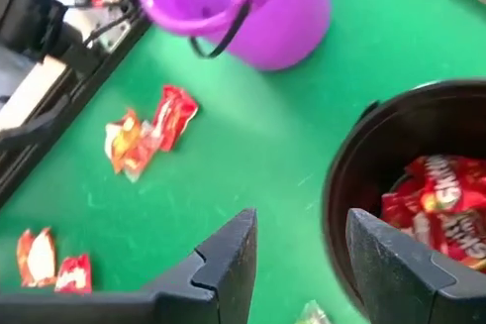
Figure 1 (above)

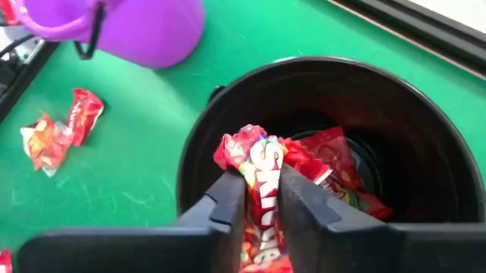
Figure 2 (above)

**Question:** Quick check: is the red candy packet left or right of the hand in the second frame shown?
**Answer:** Left.

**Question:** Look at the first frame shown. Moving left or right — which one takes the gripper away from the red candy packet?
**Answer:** Left.

